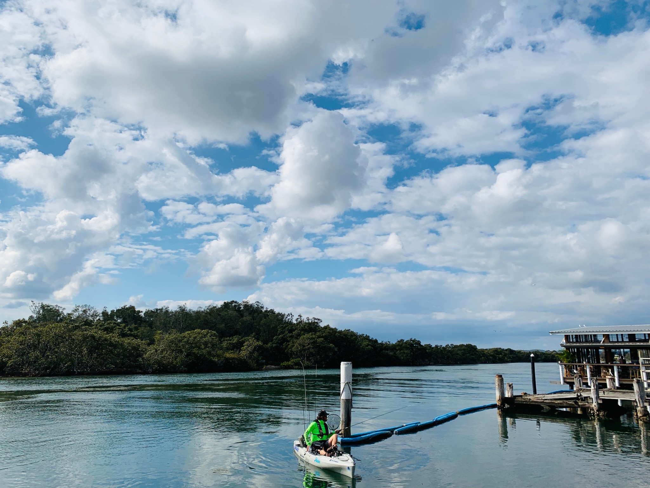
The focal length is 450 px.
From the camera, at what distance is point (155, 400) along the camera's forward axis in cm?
4069

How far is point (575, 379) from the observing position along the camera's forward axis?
3238 cm

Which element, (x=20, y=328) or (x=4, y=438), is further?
(x=20, y=328)

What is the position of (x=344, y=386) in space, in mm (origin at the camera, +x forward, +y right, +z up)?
(22156, 967, -7066)

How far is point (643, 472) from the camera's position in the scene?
57.0ft

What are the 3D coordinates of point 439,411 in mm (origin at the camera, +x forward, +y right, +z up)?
(34750, 8888, -13029)

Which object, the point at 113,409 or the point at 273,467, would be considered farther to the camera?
the point at 113,409

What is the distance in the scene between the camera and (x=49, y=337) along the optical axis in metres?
72.8

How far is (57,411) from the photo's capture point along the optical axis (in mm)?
33094

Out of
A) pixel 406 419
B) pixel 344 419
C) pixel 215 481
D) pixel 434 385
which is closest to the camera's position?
pixel 215 481

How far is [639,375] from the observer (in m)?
31.3

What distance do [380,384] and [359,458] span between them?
1746 inches

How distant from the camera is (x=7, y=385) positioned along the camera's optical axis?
55.4m

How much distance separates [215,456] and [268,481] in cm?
438

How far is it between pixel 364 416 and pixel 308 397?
38.5 feet

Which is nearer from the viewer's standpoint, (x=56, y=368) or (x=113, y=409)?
(x=113, y=409)

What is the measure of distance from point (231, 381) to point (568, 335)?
1847 inches

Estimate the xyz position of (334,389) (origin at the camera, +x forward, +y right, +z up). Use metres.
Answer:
(51.75, 1.12, -16.83)

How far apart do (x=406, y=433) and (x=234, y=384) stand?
126 ft

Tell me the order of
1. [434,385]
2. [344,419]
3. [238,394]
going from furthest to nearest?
1. [434,385]
2. [238,394]
3. [344,419]

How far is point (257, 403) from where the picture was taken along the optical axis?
3788cm

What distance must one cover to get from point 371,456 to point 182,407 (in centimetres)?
2083

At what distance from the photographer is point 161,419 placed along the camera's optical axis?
29.5 meters
